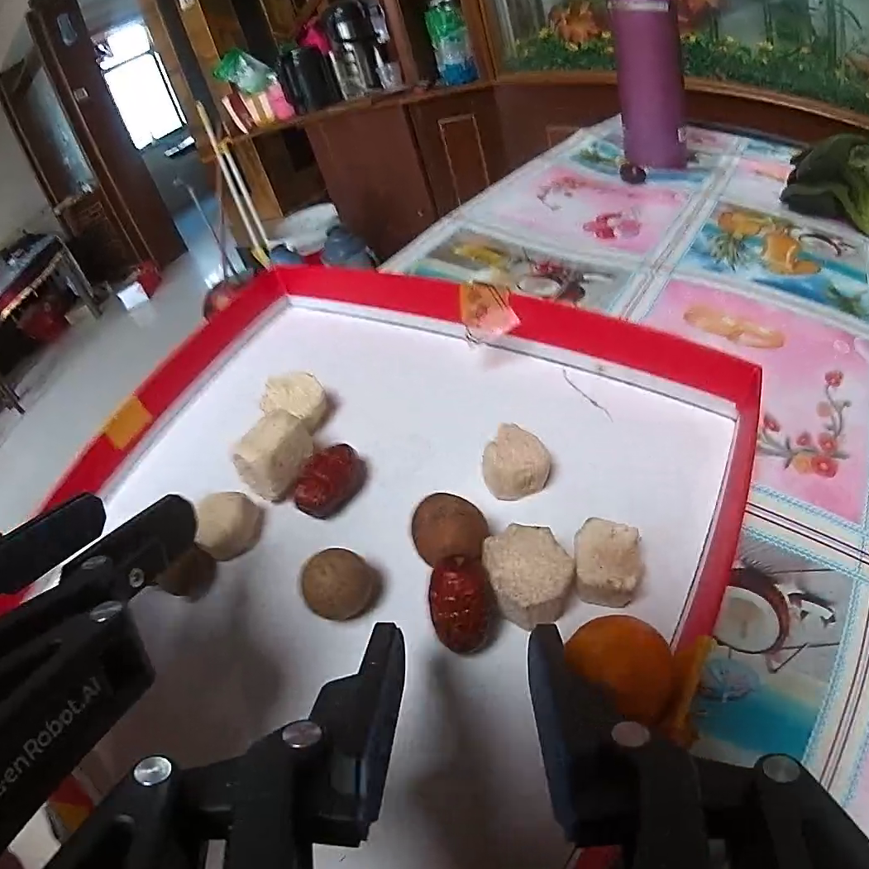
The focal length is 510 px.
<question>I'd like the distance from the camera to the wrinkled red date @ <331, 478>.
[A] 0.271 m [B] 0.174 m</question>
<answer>B</answer>
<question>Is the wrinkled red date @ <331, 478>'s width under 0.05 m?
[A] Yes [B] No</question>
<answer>A</answer>
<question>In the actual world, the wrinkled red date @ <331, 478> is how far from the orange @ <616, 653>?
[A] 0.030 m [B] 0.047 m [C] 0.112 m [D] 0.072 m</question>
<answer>C</answer>
